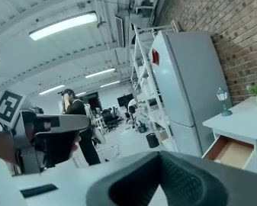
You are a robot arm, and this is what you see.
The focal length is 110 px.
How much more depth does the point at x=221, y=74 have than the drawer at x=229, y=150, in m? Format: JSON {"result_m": 0.298}
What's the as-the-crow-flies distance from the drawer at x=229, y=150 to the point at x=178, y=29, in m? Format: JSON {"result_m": 1.644}
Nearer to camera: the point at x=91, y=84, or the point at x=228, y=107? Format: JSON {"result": "point at x=228, y=107"}
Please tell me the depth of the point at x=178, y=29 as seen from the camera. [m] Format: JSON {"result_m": 1.369}
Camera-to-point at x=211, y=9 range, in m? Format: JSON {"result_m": 0.725}
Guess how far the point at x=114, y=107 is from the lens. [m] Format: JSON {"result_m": 4.596}
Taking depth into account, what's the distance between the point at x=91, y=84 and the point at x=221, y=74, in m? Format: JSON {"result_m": 4.380}
